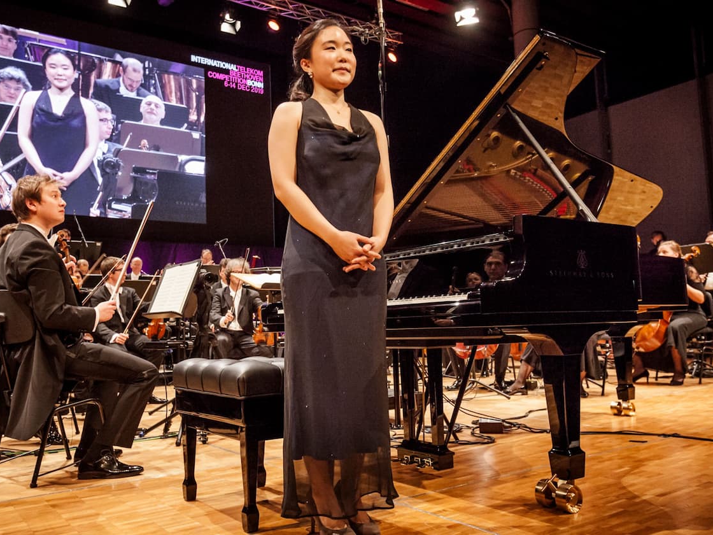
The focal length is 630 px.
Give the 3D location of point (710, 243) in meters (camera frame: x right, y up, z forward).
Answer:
(4.17, 0.28, 7.70)

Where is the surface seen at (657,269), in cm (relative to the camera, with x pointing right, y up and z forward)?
(171, -1, 369)

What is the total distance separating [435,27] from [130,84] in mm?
5409

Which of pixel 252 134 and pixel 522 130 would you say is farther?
pixel 252 134

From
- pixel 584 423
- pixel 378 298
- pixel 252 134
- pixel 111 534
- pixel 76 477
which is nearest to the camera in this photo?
pixel 378 298

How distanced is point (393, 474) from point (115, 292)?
1825 millimetres

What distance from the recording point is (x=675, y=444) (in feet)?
12.5

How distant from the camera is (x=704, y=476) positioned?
9.95 feet

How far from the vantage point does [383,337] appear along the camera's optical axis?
1.94 metres

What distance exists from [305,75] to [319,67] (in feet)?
0.47

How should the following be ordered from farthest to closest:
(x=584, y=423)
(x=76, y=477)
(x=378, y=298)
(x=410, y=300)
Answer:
(x=584, y=423), (x=76, y=477), (x=410, y=300), (x=378, y=298)

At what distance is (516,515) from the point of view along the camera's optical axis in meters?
2.47

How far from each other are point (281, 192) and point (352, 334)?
0.48 metres

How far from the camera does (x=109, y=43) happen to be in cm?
898

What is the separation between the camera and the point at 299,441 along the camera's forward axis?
1857 mm

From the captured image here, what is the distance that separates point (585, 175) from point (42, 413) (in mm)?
3005

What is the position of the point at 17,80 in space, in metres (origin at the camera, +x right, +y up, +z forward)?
(-4.52, 2.49, 8.17)

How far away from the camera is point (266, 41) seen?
10510 mm

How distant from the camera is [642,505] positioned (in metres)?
2.59

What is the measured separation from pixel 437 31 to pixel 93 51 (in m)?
5.89

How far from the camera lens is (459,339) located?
2716 millimetres

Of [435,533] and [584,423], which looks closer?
[435,533]

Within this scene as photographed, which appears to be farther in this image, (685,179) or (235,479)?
(685,179)
